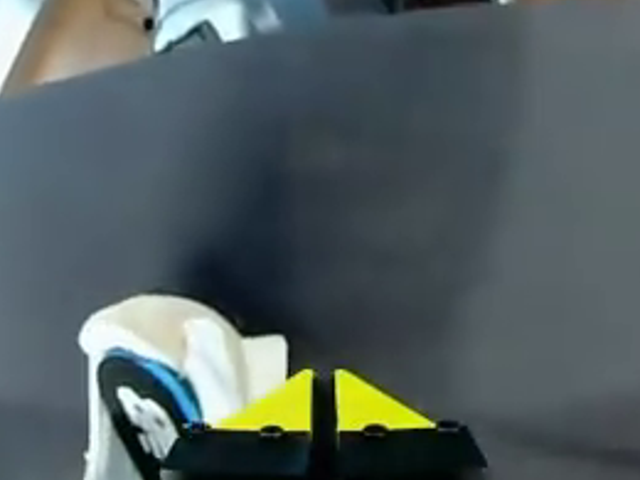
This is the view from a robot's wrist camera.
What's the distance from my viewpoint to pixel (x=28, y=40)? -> 151.8 centimetres
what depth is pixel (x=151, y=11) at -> 132.4 centimetres
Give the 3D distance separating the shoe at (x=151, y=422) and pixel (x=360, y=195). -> 19.2 centimetres
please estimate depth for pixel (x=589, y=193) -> 30.4 centimetres
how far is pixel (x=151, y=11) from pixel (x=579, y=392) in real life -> 143.1 centimetres
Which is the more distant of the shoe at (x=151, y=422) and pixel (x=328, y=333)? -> pixel (x=328, y=333)
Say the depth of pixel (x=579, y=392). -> 27.4 centimetres
